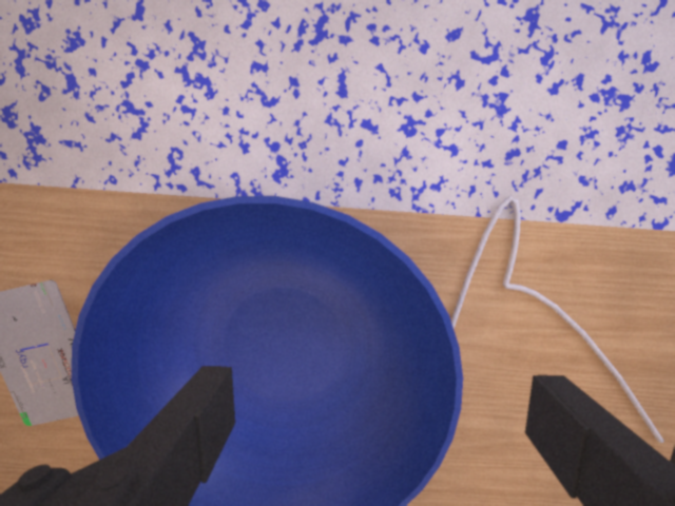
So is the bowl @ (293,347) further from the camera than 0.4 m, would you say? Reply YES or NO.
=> NO.
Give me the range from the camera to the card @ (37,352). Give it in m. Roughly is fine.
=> 0.19
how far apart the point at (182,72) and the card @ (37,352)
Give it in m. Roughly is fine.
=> 0.19
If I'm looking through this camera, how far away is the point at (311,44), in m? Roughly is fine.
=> 0.16
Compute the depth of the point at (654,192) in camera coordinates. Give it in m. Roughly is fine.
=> 0.17
